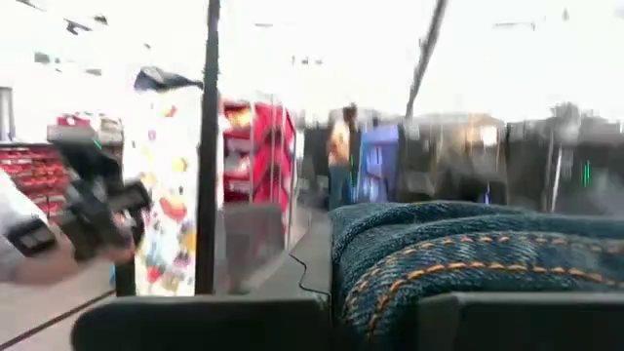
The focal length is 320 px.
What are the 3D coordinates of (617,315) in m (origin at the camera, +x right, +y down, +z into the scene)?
(0.034, 0.015, 0.034)

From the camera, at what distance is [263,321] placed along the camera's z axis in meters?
0.034

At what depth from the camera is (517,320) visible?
0.034 meters

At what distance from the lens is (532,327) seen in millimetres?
35

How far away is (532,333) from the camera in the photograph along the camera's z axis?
0.035 metres

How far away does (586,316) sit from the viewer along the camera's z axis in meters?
0.034

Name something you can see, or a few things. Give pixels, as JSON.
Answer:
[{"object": "jeans", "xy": [430, 254]}]

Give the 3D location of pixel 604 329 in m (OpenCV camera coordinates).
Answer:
(0.033, 0.017, 0.035)

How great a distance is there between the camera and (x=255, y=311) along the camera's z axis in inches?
1.34

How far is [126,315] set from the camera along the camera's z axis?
0.112ft

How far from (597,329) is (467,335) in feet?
0.046

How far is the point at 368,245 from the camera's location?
0.256 feet
